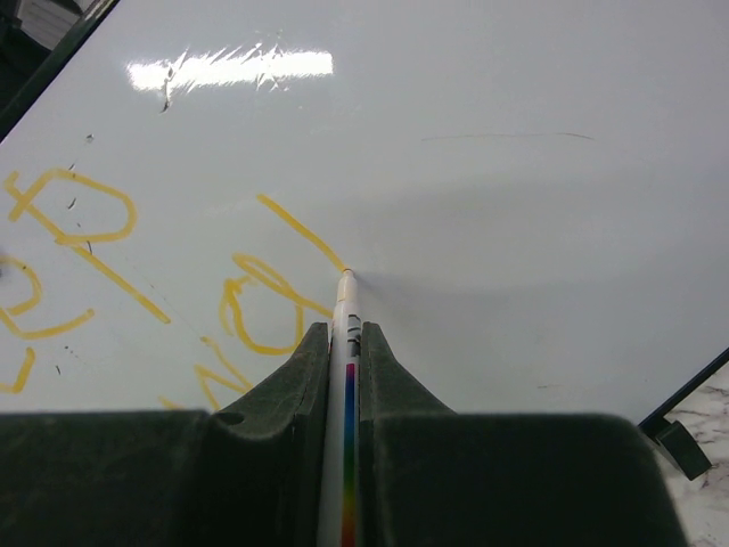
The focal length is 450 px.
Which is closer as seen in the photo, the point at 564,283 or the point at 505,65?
the point at 505,65

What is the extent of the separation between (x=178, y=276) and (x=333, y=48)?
10.9 cm

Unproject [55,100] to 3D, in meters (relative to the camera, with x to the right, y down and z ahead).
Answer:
(-0.114, -0.064, 0.162)

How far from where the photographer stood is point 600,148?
0.651 ft

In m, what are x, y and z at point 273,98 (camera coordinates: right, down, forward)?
(-0.036, -0.068, 0.171)

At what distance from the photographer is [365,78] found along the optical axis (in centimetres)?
17.4

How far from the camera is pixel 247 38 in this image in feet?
0.537

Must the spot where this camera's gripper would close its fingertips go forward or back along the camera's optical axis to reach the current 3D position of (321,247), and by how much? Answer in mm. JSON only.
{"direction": "forward", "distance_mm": 38}

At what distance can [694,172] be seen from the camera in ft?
0.655

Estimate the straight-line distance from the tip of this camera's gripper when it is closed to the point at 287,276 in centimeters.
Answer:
5.2

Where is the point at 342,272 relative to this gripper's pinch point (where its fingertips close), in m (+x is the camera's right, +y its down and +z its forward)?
(-0.005, -0.021, 0.041)

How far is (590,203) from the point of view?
202 mm

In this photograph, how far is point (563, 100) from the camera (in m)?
0.189

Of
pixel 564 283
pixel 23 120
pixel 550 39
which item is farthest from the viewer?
pixel 564 283

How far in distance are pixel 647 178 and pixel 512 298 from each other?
8.1cm

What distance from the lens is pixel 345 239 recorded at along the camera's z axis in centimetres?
18.8

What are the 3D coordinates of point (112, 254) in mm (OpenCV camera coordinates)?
(-103, -9, 179)

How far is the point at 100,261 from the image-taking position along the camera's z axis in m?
0.179

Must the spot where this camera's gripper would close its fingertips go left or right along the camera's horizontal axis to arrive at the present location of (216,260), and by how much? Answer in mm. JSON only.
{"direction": "left", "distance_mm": 56}

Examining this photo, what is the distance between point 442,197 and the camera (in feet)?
0.635

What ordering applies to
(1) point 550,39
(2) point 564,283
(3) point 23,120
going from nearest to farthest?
(3) point 23,120 < (1) point 550,39 < (2) point 564,283

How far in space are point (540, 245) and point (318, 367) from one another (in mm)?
139

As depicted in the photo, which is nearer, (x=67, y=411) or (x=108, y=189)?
(x=108, y=189)

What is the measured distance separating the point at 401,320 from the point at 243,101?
113 millimetres

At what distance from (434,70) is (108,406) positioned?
19.8 cm

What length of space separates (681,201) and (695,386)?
0.299 ft
